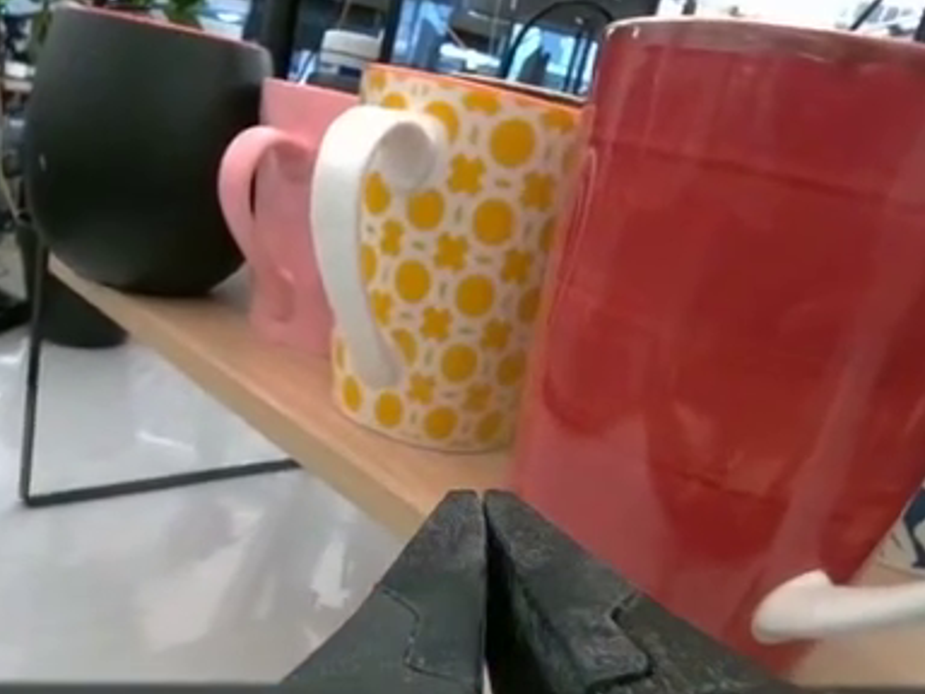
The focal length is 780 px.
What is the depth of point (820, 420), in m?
0.135
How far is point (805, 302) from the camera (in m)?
0.128
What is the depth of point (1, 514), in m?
0.426
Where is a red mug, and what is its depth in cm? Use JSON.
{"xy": [786, 324], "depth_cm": 13.0}
